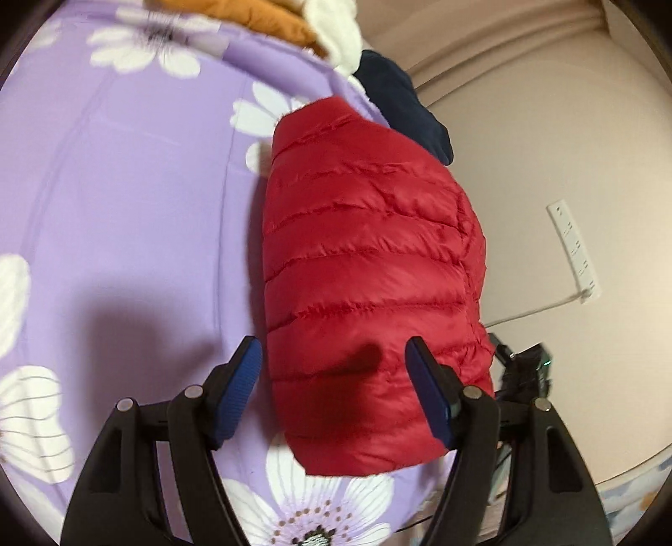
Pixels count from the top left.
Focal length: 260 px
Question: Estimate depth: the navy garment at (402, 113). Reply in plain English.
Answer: 46.6 cm or so.

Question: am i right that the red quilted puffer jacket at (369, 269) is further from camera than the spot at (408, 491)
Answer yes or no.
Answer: no

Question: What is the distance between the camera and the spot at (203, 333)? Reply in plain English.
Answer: About 16.9 cm from the camera.

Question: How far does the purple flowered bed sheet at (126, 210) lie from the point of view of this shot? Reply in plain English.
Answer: Looks like 14.6 cm.

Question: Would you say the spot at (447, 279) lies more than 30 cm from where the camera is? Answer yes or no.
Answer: no

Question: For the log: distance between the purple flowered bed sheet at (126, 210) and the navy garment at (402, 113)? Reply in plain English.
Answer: 53.5 cm or so.

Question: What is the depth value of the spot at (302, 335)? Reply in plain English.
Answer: Somewhere near 15.6 cm.

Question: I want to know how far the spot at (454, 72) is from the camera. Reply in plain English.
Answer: Roughly 97.5 cm from the viewpoint.

